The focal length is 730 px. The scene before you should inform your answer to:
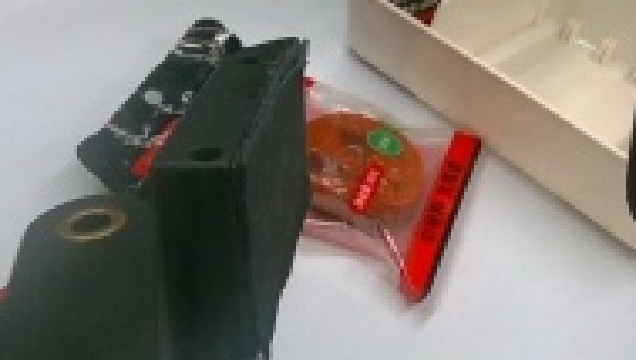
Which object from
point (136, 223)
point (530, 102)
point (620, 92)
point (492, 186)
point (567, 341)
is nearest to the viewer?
point (136, 223)

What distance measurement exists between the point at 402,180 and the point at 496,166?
0.06 m

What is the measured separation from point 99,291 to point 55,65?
1.077 ft

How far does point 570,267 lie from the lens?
316mm

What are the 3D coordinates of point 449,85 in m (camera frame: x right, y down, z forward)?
(0.065, -0.046, 0.352)

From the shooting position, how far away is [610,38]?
41.3 cm

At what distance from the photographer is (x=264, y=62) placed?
0.348 ft

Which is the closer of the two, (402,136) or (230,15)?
(402,136)

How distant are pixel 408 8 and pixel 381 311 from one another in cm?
16.1

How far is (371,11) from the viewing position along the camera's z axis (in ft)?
1.20

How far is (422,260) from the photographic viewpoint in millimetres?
295

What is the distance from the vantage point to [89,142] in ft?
1.01

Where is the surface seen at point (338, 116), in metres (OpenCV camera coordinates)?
(0.010, -0.030, 0.344)

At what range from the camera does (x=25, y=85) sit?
0.36 metres

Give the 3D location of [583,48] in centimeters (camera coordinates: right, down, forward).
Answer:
(16.3, -8.0, 42.6)

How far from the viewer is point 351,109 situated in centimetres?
35.4

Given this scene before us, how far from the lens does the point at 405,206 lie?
1.013 feet

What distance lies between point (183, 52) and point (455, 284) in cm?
17.0

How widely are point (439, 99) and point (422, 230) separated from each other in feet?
0.29

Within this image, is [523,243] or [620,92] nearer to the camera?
[523,243]

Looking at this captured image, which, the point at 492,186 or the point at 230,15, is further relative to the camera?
the point at 230,15

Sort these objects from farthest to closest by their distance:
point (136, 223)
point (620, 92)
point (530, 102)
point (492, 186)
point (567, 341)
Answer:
point (620, 92), point (492, 186), point (530, 102), point (567, 341), point (136, 223)
